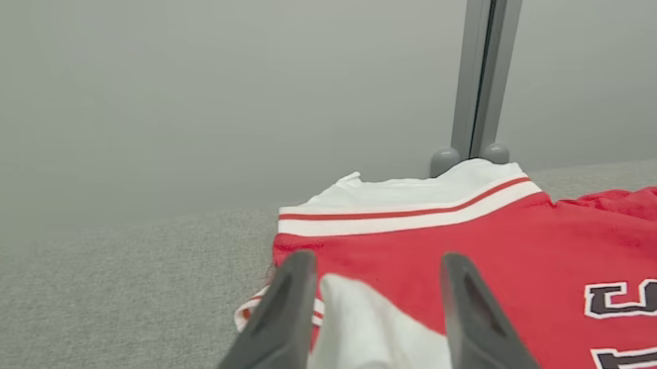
[request] Let me know the depth of pixel [423, 289]. [mm] Digits only.
[reply] 225
[request] Let me know the depth of pixel [554, 189]. [mm] Digits only.
[reply] 316
[request] Let me know the depth of pixel [205, 36]. [mm] Digits only.
[reply] 520
[request] Let me know the depth of pixel [91, 128]. [mm] Digits only.
[reply] 556
[request] Let me know the depth of pixel [566, 205]. [mm] Digits only.
[reply] 265
[request] Let me know the depth of pixel [209, 107]. [mm] Digits only.
[reply] 557
[request] Looking at this photo, what's the depth of pixel [586, 278], in mm? Digits only.
[reply] 214
[request] what is distance between pixel [205, 36] and pixel [209, 107]
[mm] Digits only.
[reply] 75
